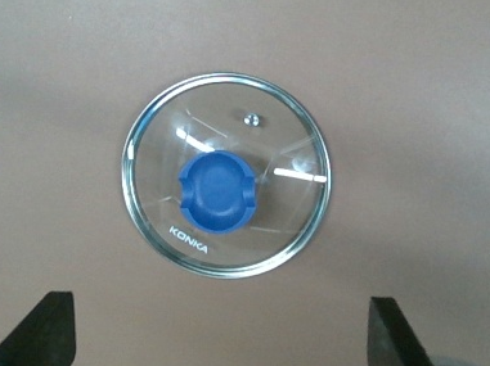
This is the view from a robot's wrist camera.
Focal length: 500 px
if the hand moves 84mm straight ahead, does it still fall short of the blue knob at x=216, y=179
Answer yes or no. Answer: yes
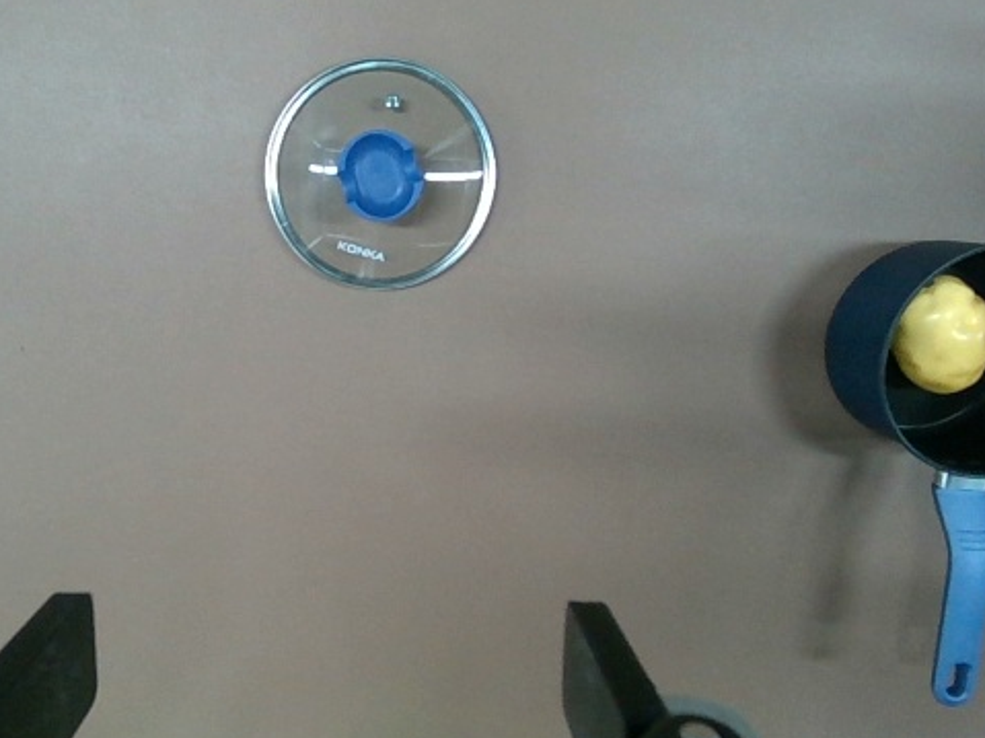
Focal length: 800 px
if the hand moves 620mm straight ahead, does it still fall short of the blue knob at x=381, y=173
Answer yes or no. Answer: no
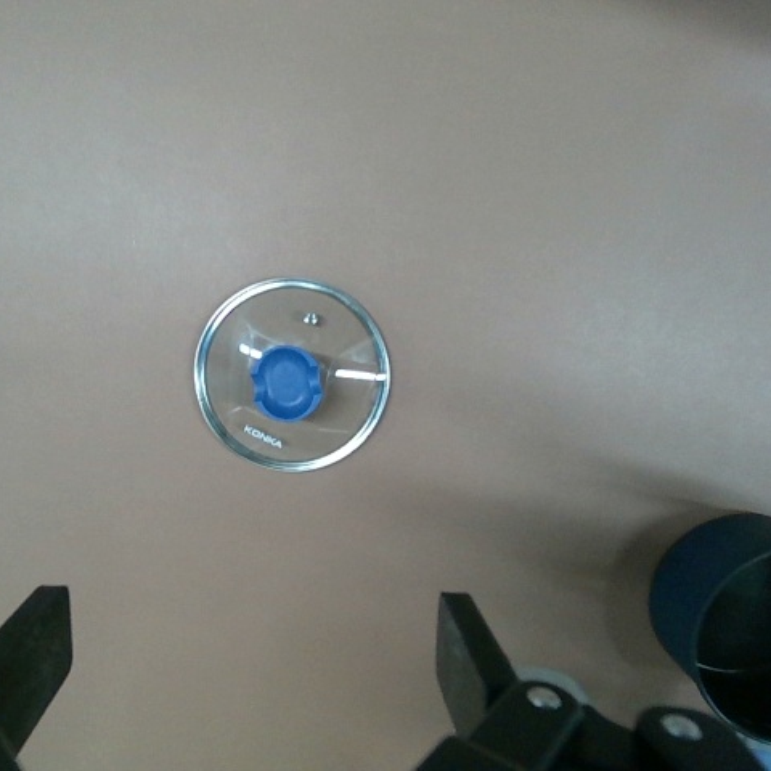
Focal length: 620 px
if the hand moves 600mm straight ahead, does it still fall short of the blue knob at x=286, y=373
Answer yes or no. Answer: no
